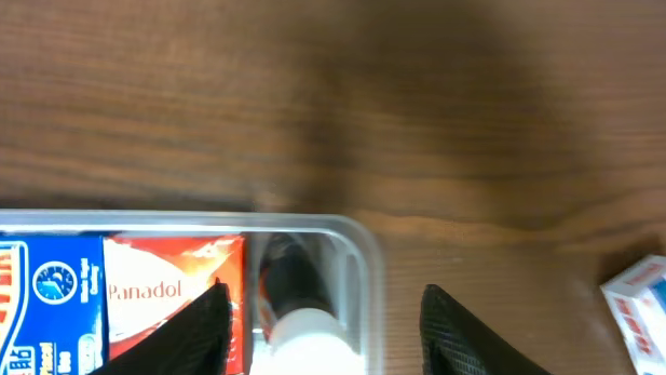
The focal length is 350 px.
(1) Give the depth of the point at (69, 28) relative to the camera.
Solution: 0.204 m
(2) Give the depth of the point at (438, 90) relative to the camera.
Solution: 0.241 m
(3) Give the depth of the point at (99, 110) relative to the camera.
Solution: 0.207 m
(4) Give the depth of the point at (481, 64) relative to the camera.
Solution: 0.245 m
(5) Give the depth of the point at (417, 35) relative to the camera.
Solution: 0.238 m
